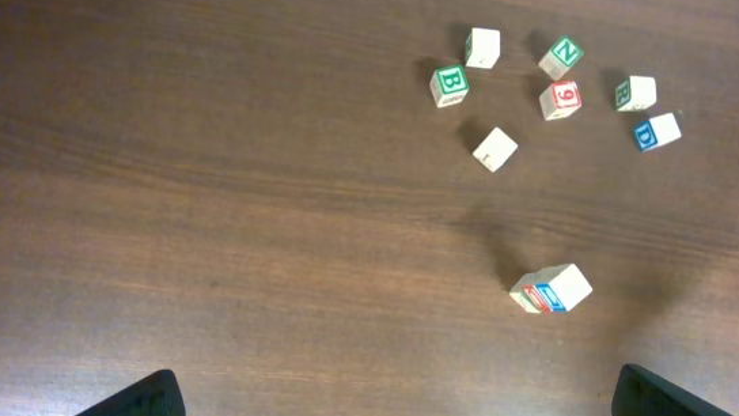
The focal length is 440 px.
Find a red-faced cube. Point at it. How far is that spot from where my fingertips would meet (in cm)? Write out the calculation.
Where the fingertips would meet: at (397, 392), depth ≈ 9.5 cm
Red-faced cube: at (559, 99), depth ≈ 47.5 cm
Forward = object depth - fingertip depth = 47.5 - 9.5 = 38.0 cm
Right of the fingertips ≈ 17.0 cm
Down from the fingertips ≈ -18.1 cm
Distance = sqrt(forward^2 + right^2 + down^2) = sqrt(38.0^2 + 17.0^2 + (-18.1)^2) = 45.4 cm
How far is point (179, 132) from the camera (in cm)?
44.9
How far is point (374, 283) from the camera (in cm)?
45.3
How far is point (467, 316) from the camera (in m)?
0.461
